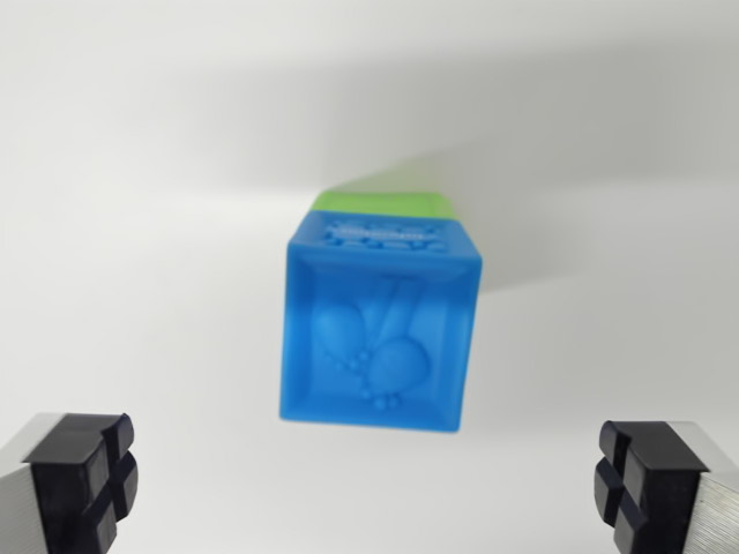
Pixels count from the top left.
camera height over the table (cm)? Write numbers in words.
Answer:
twenty-six centimetres
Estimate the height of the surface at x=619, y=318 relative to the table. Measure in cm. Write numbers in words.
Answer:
zero centimetres
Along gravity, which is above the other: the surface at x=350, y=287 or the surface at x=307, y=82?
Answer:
the surface at x=350, y=287
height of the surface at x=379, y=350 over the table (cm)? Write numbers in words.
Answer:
ten centimetres
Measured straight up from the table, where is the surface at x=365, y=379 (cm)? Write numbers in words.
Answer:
ten centimetres
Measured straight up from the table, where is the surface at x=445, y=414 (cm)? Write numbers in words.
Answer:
ten centimetres
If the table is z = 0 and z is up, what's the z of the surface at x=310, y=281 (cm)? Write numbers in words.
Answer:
ten centimetres
